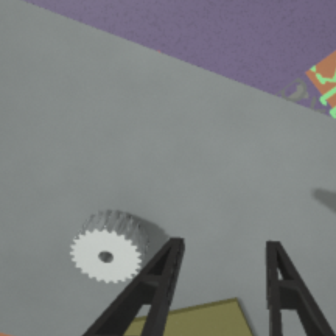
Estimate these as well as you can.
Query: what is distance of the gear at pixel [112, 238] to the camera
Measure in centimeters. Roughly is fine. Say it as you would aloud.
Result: twenty-four centimetres
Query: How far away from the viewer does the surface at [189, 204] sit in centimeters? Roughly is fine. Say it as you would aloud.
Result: twenty-four centimetres
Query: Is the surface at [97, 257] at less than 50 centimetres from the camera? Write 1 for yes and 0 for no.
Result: 1
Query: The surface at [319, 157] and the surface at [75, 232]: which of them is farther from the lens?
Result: the surface at [75, 232]
